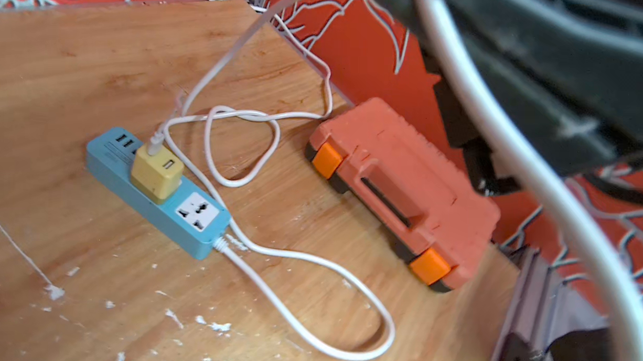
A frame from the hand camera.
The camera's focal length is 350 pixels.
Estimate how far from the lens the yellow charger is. 31.8cm
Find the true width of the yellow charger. 4.7cm
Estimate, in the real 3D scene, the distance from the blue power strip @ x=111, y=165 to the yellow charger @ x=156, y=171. 6.8cm
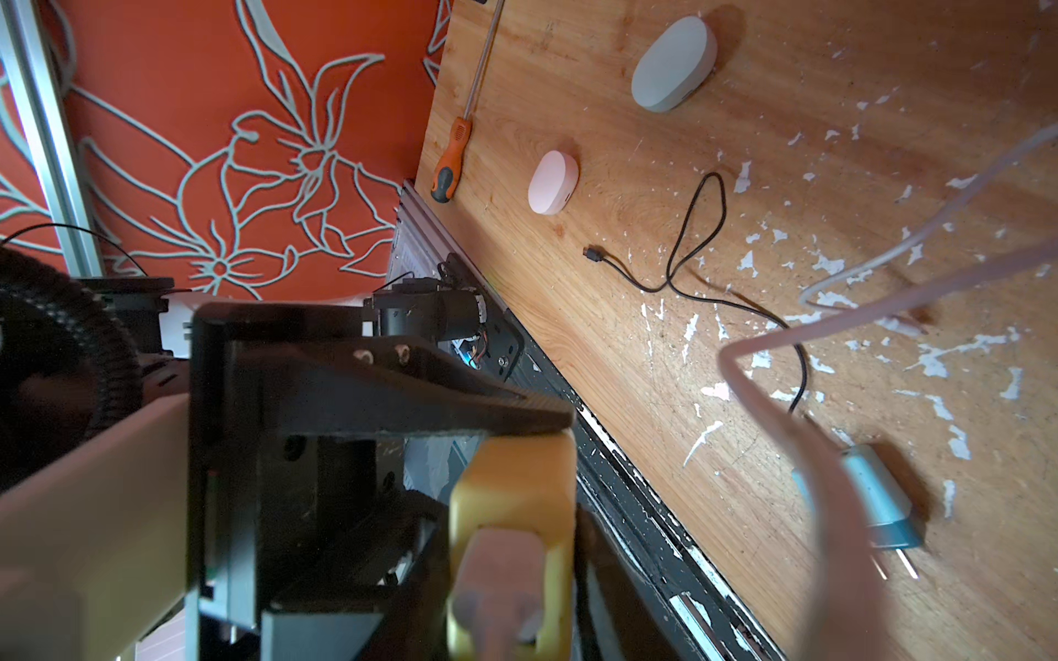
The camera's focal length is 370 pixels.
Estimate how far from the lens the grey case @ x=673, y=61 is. 26.9cm
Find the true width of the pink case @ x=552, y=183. 4.6cm
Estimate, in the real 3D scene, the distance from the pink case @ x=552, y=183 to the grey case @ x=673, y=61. 13.4cm
